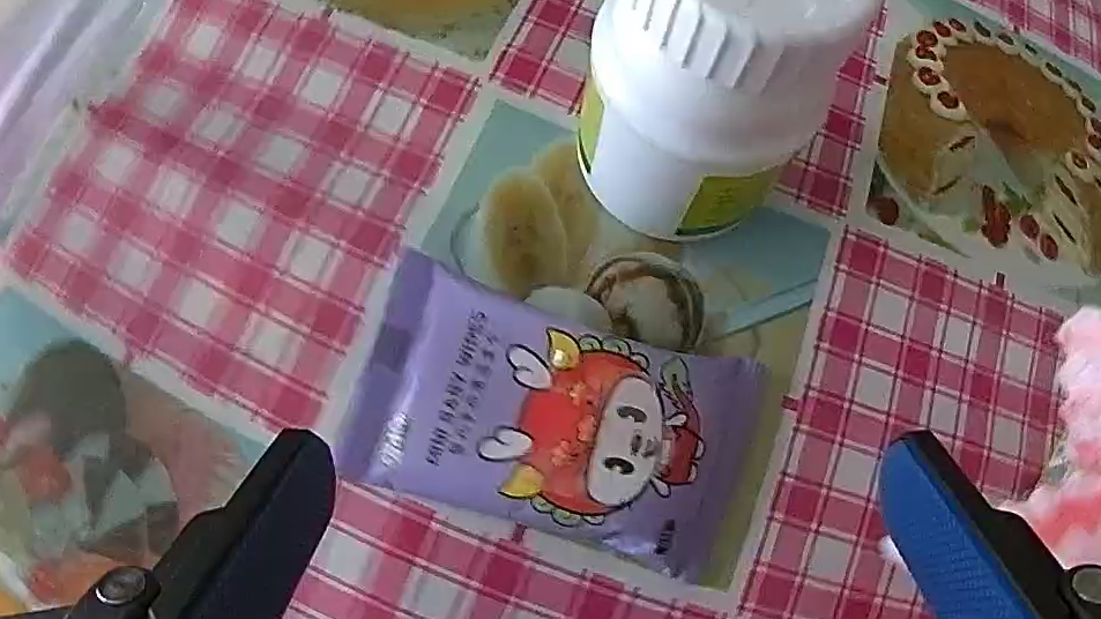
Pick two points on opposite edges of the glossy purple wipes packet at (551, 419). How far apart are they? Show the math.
True size ~ 5.1 cm
Endpoints: (519, 523), (582, 326)
Size in the image = sqrt((582 - 519)**2 + (523 - 326)**2) = 207 px
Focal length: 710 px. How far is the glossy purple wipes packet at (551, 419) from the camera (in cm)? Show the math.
Depth = focal length * true size / size in the image = 710 * 5.1 / 207 = 17.5 cm
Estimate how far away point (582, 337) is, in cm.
17.4
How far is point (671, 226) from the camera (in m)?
0.189
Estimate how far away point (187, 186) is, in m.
0.191
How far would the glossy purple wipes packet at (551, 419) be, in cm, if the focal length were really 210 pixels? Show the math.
Depth = focal length * true size / size in the image = 210 * 5.1 / 207 = 5.2 cm
